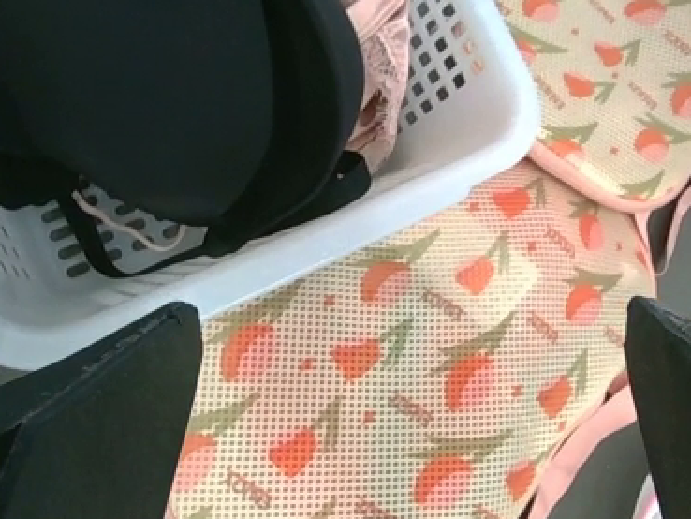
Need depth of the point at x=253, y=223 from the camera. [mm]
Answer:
296 millimeters.
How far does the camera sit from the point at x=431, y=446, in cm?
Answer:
34.2 centimeters.
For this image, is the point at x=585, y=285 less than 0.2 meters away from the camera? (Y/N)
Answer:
N.
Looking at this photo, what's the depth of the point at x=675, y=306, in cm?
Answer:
47.0 centimeters.
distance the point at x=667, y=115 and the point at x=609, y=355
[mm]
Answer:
161 millimeters.
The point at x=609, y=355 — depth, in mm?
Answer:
390 millimeters.
